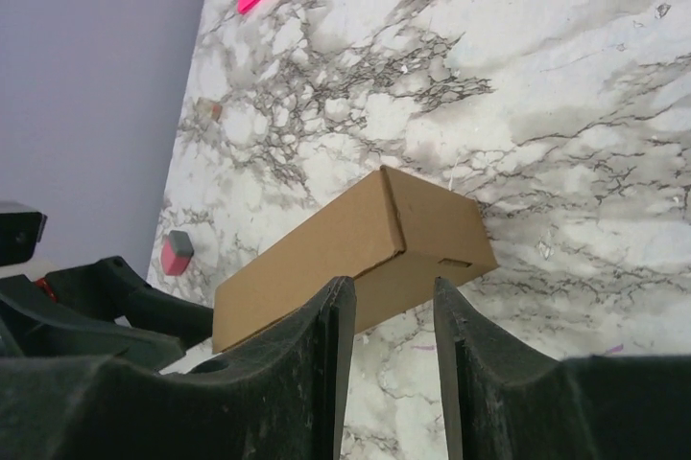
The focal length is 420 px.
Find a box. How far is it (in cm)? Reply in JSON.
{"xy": [397, 235], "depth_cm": 20.2}
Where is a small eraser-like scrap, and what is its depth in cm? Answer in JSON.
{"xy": [177, 248], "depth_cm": 53.8}
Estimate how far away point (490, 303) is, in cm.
26.6
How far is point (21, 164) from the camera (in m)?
0.557
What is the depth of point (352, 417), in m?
0.330
